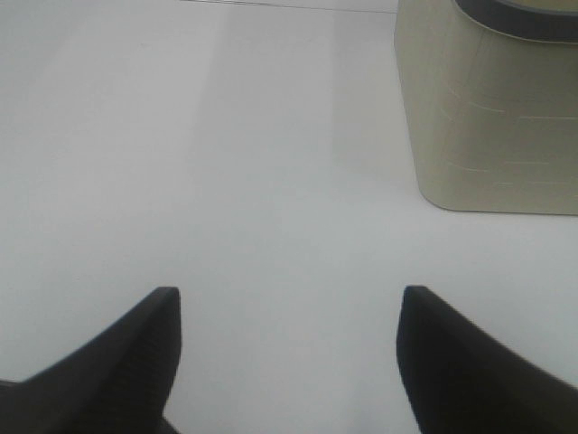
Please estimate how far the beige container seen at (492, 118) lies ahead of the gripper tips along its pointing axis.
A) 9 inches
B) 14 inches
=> A
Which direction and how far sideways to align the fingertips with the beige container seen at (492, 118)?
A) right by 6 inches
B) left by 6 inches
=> A
